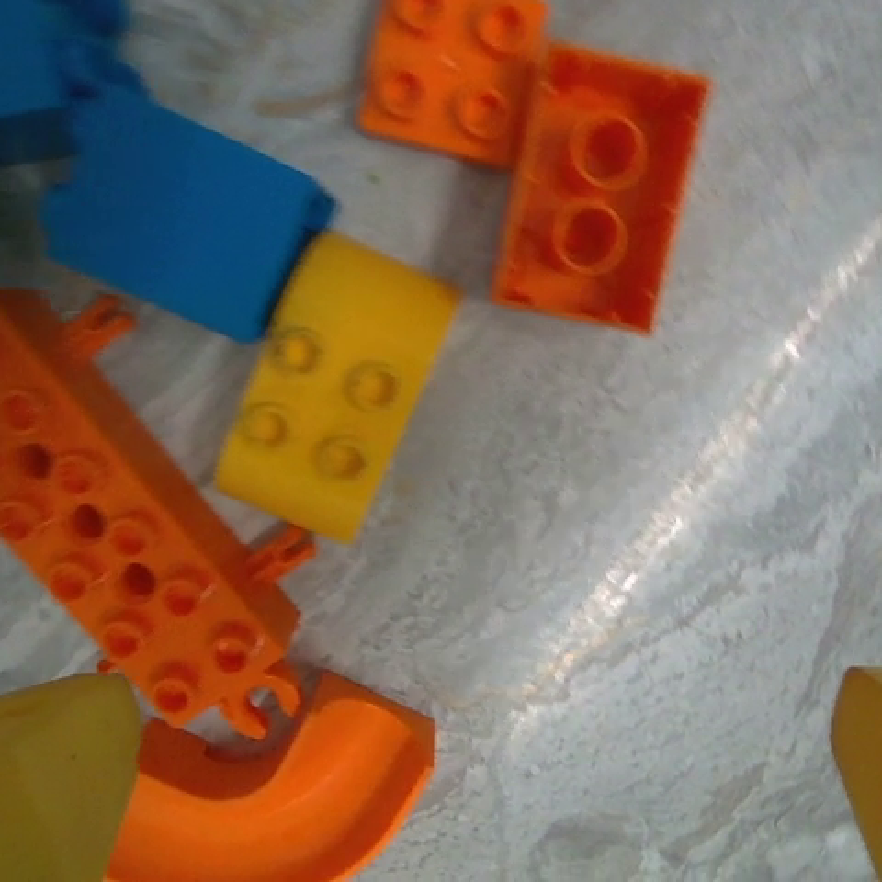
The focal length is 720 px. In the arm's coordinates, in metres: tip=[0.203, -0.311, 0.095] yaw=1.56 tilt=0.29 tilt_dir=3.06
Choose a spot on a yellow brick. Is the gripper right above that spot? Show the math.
Yellow brick: pixel (335, 403)
Spot straight below the gripper: (474, 537)
Gap right in the picture ≈ -0.027 m
Gap up in the picture ≈ 0.035 m
Picture right, in the arm's axes = (cos(yaw), sin(yaw)) = (cos(1.56), sin(1.56)) = (0.011, 1.000)
Picture up, in the arm's axes = (-sin(yaw), cos(yaw)) = (-1.000, 0.011)
Move = gap right · picture right + gap up · picture up = -0.027 · (0.011, 1.000) + 0.035 · (-1.000, 0.011) = (-0.035, -0.027) m
Goal = tip + move = (0.203, -0.311) + (-0.035, -0.027) = (0.168, -0.338) m
Distance to move = √((-0.035)² + (-0.027)²) = 0.044 m
Lined up (within 0.02 m)? 0.044 ≥ 0.02, so no
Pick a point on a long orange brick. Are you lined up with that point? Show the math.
Long orange brick: pixel (78, 497)
Spot straight below the gripper: (474, 537)
Gap right in the picture ≈ -0.080 m
Gap up in the picture ≈ 0.016 m
Picture right, in the arm's axes = (cos(yaw), sin(yaw)) = (cos(1.56), sin(1.56)) = (0.011, 1.000)
Picture up, in the arm's axes = (-sin(yaw), cos(yaw)) = (-1.000, 0.011)
Move = gap right · picture right + gap up · picture up = -0.080 · (0.011, 1.000) + 0.016 · (-1.000, 0.011) = (-0.017, -0.080) m
Goal = tip + move = (0.203, -0.311) + (-0.017, -0.080) = (0.186, -0.391) m
Distance to move = √((-0.017)² + (-0.080)²) = 0.082 m
Lined up (within 0.02 m)? 0.082 ≥ 0.02, so no
